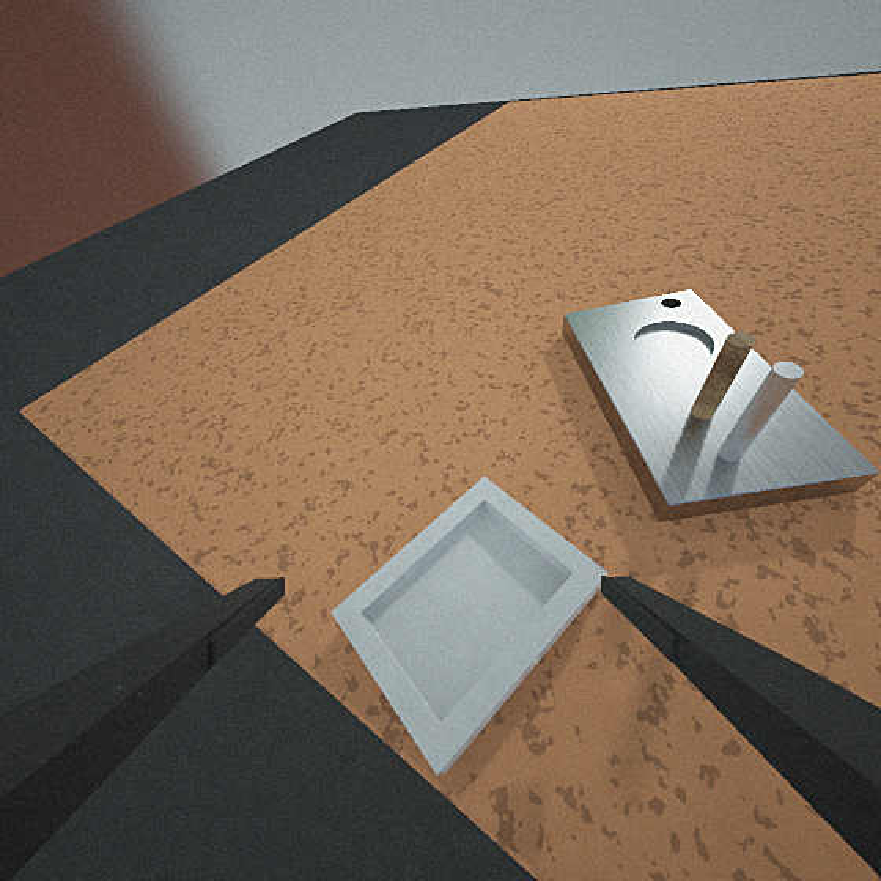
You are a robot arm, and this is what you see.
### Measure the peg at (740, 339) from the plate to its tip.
About 4.3cm.

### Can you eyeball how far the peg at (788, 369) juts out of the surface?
About 4.9cm.

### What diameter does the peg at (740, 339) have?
About 1.0cm.

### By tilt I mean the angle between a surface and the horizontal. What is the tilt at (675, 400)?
About 0°.

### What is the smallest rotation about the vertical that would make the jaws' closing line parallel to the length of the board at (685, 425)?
About 85°.

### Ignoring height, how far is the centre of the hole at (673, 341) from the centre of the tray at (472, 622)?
About 18.6cm.

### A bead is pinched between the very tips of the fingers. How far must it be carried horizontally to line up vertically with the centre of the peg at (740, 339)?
About 15.2cm.

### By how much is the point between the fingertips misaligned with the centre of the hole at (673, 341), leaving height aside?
About 19.3cm.

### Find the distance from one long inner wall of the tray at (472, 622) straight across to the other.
About 4.8cm.

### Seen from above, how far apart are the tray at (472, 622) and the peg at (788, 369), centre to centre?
About 13.3cm.

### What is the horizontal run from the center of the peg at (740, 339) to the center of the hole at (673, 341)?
About 5.6cm.

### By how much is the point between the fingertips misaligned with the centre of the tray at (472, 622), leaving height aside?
About 0.7cm.

